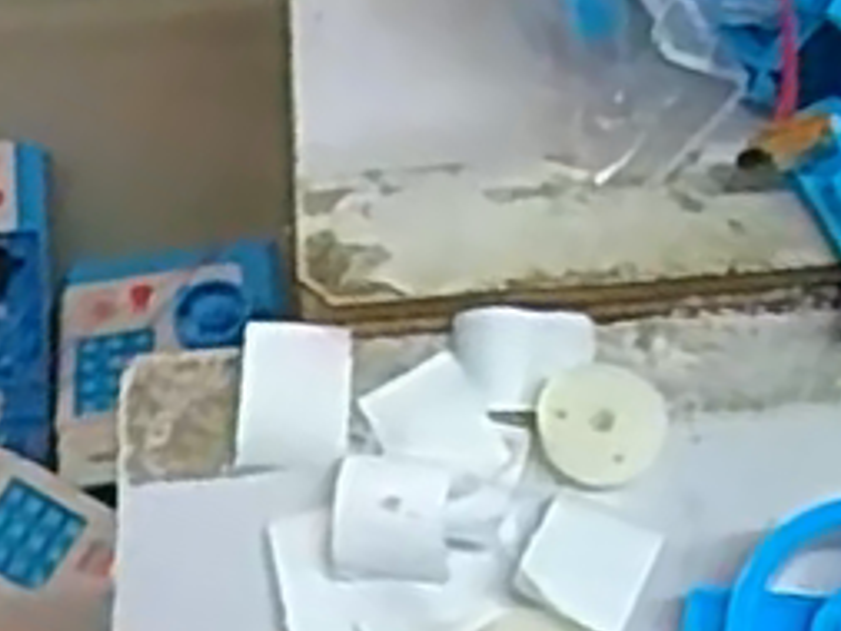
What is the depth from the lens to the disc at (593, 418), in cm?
34.2
